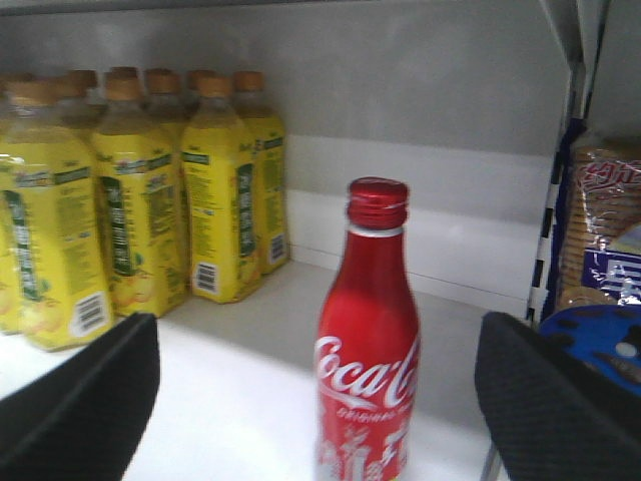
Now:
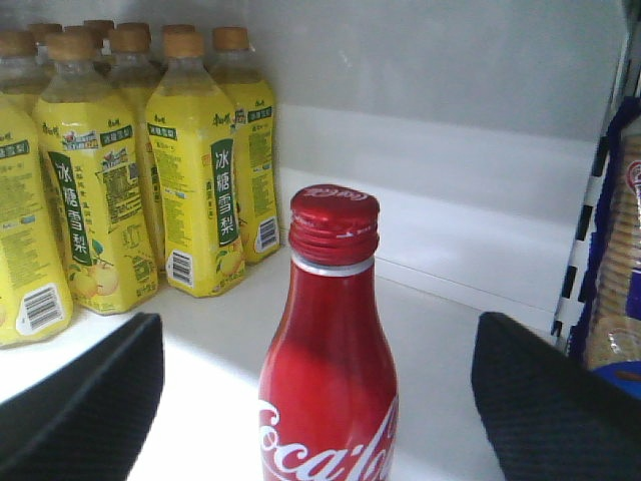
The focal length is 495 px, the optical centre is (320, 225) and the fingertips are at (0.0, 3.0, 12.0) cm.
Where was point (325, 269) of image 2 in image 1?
[373, 232]
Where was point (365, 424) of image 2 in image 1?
[401, 346]
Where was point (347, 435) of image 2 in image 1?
[389, 353]
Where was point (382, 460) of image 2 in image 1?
[411, 377]
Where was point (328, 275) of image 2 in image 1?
[375, 236]
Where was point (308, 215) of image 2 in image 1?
[363, 195]
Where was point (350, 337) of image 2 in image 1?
[389, 282]
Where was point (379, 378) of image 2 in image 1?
[409, 314]
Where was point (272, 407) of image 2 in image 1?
[334, 338]
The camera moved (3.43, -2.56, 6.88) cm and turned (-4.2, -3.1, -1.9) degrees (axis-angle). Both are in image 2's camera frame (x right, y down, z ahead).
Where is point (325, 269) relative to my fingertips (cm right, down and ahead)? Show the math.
In image 1: (373, 232)
Lens distortion: small
With the camera's turn undone = (373, 232) rotated by (4.2, 3.1, 1.9) degrees = (401, 198)
Disparity in x = 401 − 325 = 76 px
Pixels from centre = 401 − 320 = 81 px
Depth = (focal length × move right − pixels from centre × move ahead) / disparity = (495 × 3.43 − 81 × 6.88) / 76 = (1697.85 − 557.28) / 76 = 1140.57 / 76 = 15.0 cm
Right of the camera = (x − centre x) × depth / focal length = (325 − 320) × 15.0 / 495 = 0.2 cm
Down from the camera = (y − centre y) × depth / focal length = (269 − 225) × 15.0 / 495 = 1.3 cm
From the fingertips = (right, down, depth) − fingertips = (0.2, 1.3, 15.0) − (0.0, 3.0, 12.0) = (0.2, -1.7, 3.0) cm
Would the fingertips close on that exact spot? no
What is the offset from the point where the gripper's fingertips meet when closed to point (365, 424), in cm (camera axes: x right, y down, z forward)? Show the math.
In image 1: (401, 346)
Lens distortion: small
With the camera's turn undone = (401, 346) rotated by (4.2, 3.1, 1.9) degrees = (424, 312)
Disparity in y = 312 − 424 = -112 px
Pixels from centre = 312 − 225 = 87 px
Depth = (focal length × move down − pixels from centre × move ahead) / disparity = (495 × (-2.56) − 87 × 6.88) / (-112) = (-1267.2 − 598.56) / (-112) = -1865.76 / (-112) = 16.7 cm
Right of the camera = (x − centre x) × depth / focal length = (365 − 320) × 16.7 / 495 = 1.5 cm
Down from the camera = (y − centre y) × depth / focal length = (424 − 225) × 16.7 / 495 = 6.7 cm
From the fingertips = (right, down, depth) − fingertips = (1.5, 6.7, 16.7) − (0.0, 3.0, 12.0) = (1.5, 3.7, 4.7) cm
Would the fingertips close on that exact spot? no
